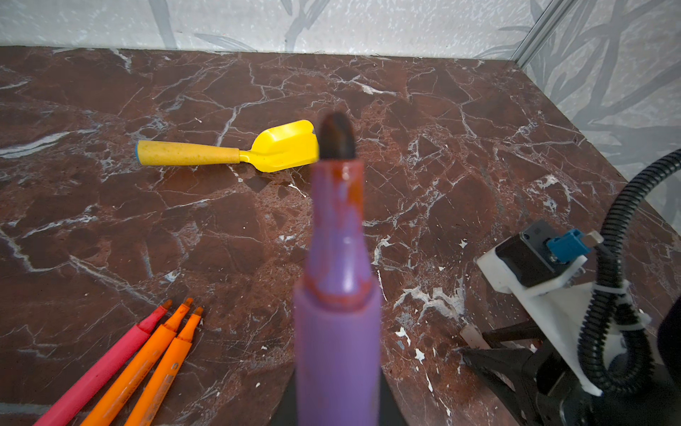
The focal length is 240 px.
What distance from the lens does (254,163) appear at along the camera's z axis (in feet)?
0.98

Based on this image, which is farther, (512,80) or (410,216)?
(512,80)

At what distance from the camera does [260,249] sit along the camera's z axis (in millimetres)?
257

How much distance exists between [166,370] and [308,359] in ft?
0.65

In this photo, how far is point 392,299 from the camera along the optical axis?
25.7 cm

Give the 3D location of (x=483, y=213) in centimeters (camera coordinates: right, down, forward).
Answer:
(20.4, 0.2, 33.9)

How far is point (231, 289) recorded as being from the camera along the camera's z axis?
233 mm

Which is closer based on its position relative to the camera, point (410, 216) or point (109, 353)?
point (109, 353)

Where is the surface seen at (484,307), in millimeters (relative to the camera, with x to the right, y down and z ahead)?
(164, 101, 271)

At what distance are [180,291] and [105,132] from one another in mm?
223

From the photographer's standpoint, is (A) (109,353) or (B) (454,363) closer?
(B) (454,363)

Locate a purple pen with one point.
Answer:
(337, 295)

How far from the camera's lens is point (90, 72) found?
33.6 cm

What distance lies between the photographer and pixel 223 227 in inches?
10.30

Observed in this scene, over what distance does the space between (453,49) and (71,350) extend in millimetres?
782

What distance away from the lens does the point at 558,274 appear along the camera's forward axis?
149 mm

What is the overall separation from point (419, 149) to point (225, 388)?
0.37 meters

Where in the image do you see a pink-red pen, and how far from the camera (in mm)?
[110, 365], 179 mm

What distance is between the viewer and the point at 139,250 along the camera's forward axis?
23.6cm
